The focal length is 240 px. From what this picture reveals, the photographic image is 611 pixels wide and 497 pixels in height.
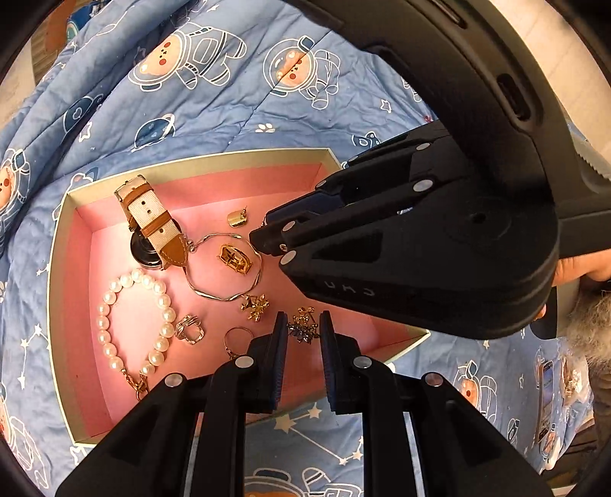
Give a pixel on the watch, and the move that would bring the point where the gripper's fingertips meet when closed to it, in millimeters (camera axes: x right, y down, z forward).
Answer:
(153,226), offset (-74, -50, -34)

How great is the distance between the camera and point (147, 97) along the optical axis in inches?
5.54

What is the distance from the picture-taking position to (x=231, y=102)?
19.9cm

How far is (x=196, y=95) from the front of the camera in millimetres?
172

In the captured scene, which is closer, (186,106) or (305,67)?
(186,106)

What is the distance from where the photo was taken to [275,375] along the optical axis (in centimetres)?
7.4

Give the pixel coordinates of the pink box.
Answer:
[65,237]

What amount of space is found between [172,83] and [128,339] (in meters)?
0.215

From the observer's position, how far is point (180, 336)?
11.9cm

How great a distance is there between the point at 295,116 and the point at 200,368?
0.856ft

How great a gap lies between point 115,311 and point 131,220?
0.205 ft

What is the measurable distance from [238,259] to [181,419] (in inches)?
4.35

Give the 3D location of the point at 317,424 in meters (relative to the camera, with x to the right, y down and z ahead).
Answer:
(0.008, 0.103, 0.119)

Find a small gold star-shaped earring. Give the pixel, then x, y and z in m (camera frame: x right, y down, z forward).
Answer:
(255, 306), at (-0.031, 0.030, 0.141)

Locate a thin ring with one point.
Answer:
(238, 337)

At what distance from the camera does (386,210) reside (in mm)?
68

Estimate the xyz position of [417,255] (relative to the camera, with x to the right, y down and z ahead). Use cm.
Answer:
(2.2, 0.0, 4.2)

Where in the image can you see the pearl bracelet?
(132, 325)

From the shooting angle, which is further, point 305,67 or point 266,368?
point 305,67

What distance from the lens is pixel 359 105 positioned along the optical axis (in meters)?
0.266

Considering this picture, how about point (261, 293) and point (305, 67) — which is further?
point (305, 67)

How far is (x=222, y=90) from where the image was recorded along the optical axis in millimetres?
183

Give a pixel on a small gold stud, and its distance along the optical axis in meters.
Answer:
(238, 219), 0.167 meters
